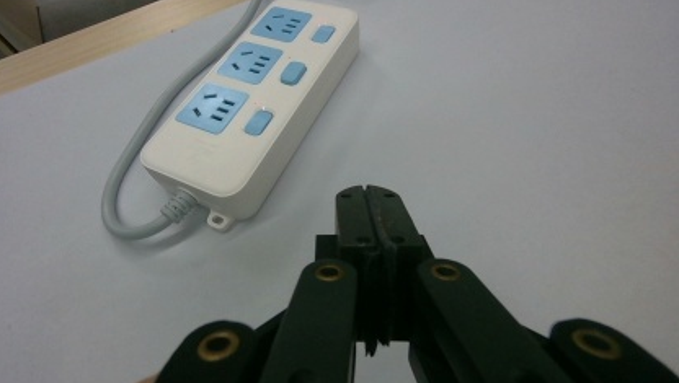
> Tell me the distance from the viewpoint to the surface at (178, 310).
I'd estimate 0.180 meters.
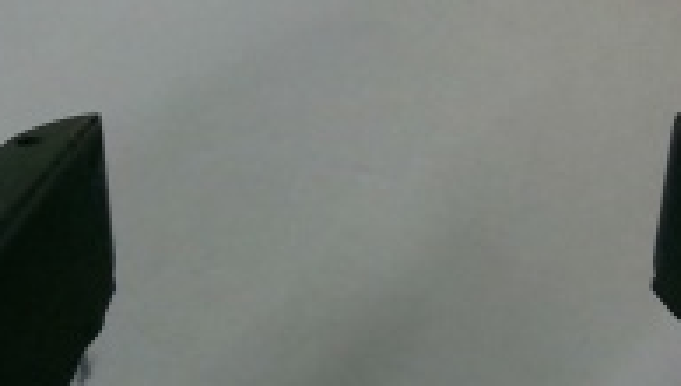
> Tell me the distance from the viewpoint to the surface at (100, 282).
I'd estimate 0.096 meters.
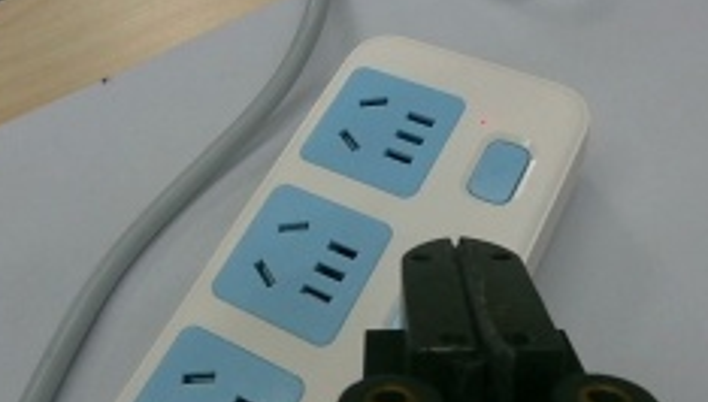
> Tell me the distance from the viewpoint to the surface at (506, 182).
I'd estimate 0.161 meters.
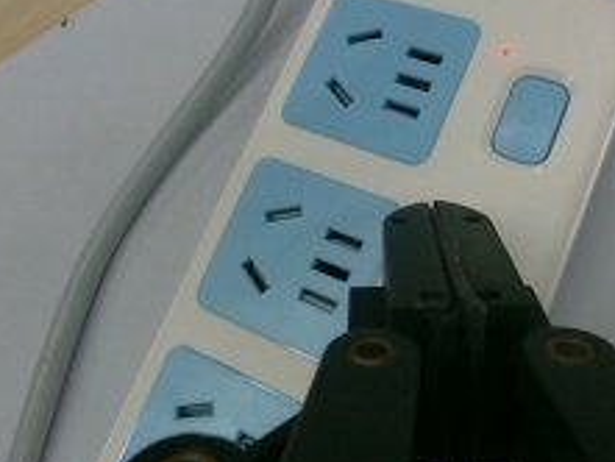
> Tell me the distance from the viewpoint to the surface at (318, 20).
I'd estimate 0.136 meters.
